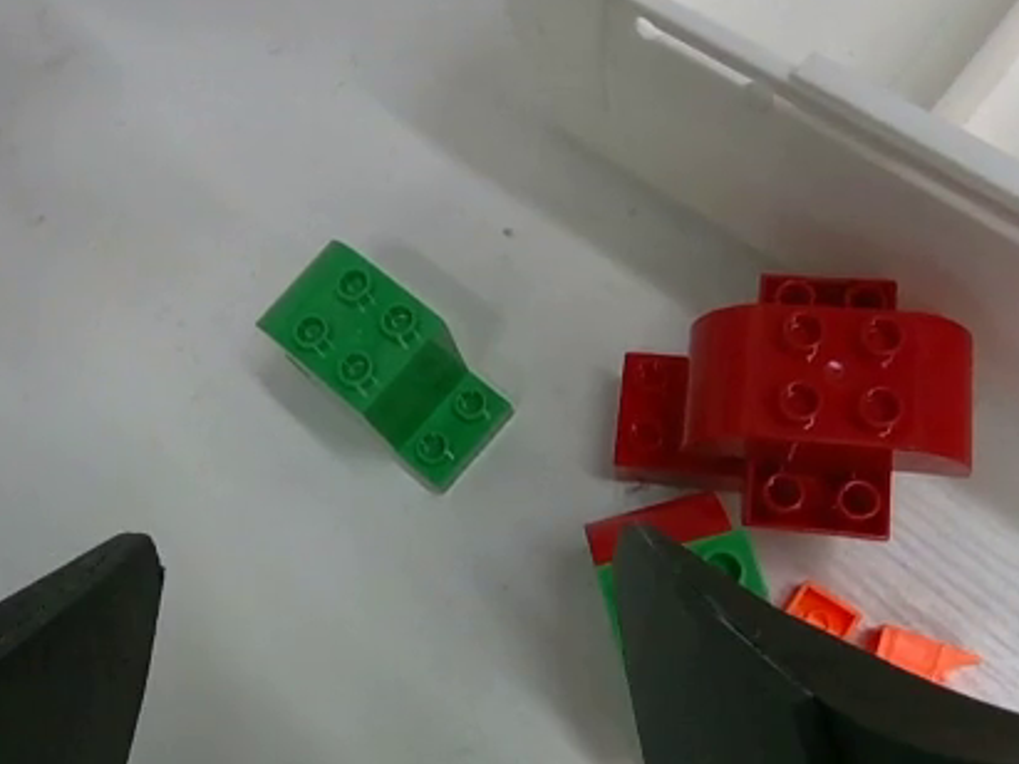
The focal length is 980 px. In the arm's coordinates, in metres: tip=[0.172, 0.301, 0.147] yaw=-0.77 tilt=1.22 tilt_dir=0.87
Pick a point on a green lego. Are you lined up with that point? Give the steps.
Green lego: at (345, 318)
Going straight down, the gripper lands at: (498, 647)
Error right in the image ≈ -0.029 m
Error up in the image ≈ 0.078 m
Image right, in the arm's axes = (cos(yaw), sin(yaw)) = (cos(-0.77), sin(-0.77)) = (0.718, -0.696)
Image up, in the arm's axes = (-sin(yaw), cos(yaw)) = (0.696, 0.718)
Move = error right · image right + error up · image up = -0.029 · (0.718, -0.696) + 0.078 · (0.696, 0.718) = (0.033, 0.076) m
New position = tip + move = (0.172, 0.301) + (0.033, 0.076) = (0.205, 0.377) m
Length of the move = √(0.033² + 0.076²) = 0.083 m
Lined up (within 0.02 m)? 0.083 ≥ 0.02, so no
